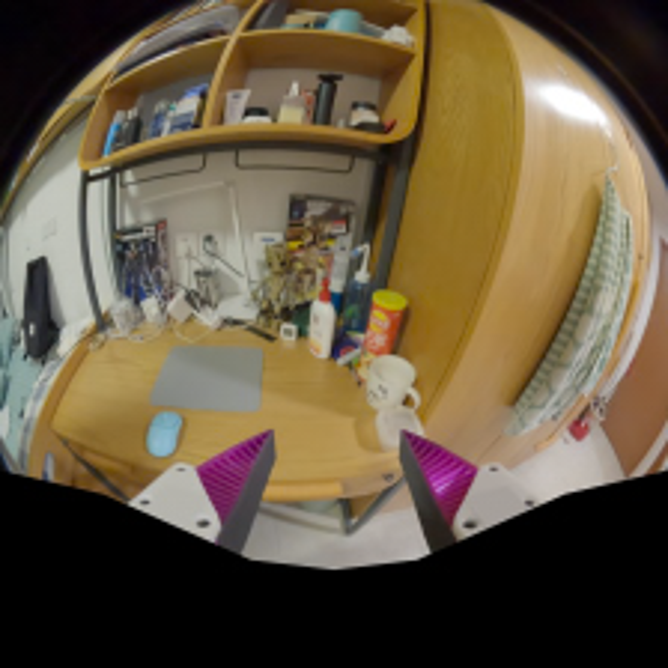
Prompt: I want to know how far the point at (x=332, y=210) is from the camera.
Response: 67.6 centimeters

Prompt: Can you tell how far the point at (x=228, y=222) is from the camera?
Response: 70.9 centimeters

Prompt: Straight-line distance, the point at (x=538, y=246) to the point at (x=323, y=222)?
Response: 56.0 centimeters

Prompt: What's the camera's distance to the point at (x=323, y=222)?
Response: 69.2 centimeters

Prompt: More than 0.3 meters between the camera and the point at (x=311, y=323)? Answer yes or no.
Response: yes

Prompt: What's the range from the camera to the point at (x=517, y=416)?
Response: 49.5 centimeters

